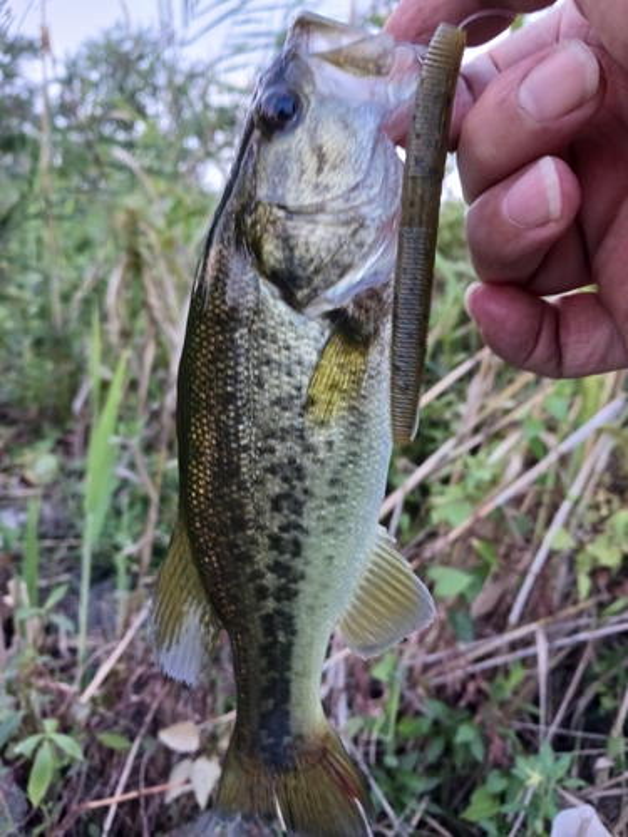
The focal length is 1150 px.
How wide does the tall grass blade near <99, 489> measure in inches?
0.7 in

